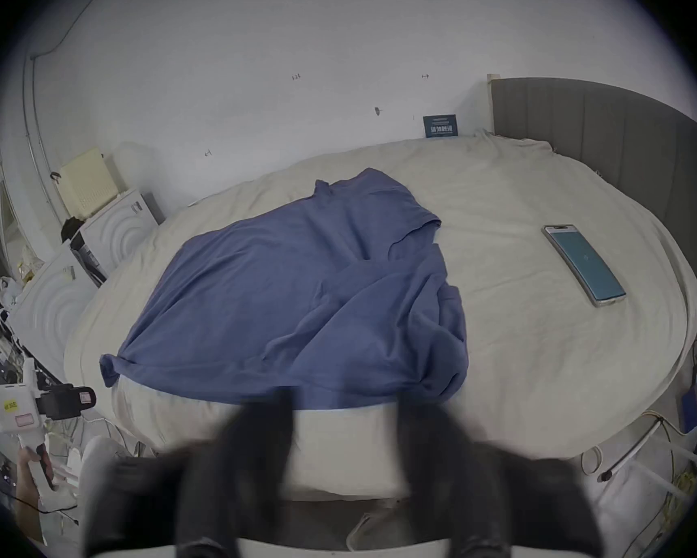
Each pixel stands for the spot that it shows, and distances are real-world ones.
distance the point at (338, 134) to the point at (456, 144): 60.6 cm
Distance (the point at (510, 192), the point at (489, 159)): 21.2 cm
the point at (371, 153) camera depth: 84.0 cm
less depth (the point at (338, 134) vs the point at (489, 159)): the point at (489, 159)
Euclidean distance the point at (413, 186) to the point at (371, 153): 47.9 cm
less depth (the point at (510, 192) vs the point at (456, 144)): the point at (510, 192)
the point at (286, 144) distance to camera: 107.3 cm
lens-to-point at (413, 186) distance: 47.2 cm
